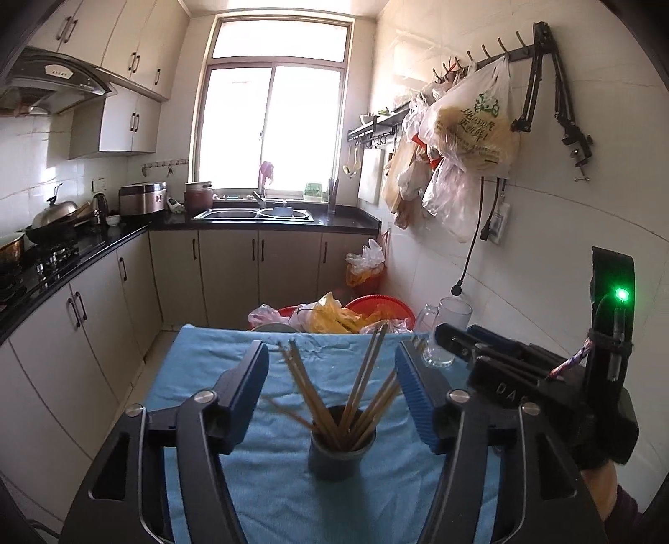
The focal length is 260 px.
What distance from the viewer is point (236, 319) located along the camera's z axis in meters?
1.598

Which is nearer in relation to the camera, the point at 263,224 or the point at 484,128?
the point at 484,128

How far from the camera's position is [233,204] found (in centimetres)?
177.6

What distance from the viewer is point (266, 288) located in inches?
60.66

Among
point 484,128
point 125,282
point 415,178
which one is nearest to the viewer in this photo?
point 484,128

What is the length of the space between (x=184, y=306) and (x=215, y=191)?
95.1cm

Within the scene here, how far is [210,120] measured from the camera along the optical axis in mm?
1589

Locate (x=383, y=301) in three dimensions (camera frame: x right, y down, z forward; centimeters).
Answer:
(20.9, 9.3, 104.5)

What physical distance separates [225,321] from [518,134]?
177.1cm

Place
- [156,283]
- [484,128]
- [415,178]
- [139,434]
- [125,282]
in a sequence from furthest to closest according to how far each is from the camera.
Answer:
[156,283] → [125,282] → [415,178] → [484,128] → [139,434]

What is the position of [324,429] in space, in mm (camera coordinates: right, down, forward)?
(-10, 178, 268)

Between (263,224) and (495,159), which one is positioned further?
(263,224)

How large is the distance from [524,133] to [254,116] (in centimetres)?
186.8

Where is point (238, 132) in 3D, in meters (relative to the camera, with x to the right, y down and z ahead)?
(-0.738, -1.146, 1.684)

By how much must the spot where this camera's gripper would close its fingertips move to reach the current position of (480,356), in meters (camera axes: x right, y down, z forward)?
(0.089, 0.012, 0.002)

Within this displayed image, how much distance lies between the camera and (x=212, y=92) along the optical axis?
1.494 metres

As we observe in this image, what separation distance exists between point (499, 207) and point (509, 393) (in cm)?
64.8

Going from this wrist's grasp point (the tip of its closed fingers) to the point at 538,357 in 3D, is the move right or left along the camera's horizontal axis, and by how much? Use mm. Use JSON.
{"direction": "right", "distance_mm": 169}

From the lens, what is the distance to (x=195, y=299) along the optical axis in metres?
1.495

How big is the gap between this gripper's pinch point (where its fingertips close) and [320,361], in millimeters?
430

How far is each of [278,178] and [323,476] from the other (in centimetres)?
197.2

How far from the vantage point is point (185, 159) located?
1.582 meters

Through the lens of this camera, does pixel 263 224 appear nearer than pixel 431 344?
No

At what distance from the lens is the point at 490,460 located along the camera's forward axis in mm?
301

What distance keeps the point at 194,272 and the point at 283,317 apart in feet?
2.693

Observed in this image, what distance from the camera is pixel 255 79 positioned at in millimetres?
1518

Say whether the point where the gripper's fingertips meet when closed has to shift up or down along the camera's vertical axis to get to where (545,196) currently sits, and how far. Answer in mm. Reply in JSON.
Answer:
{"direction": "up", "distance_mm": 226}
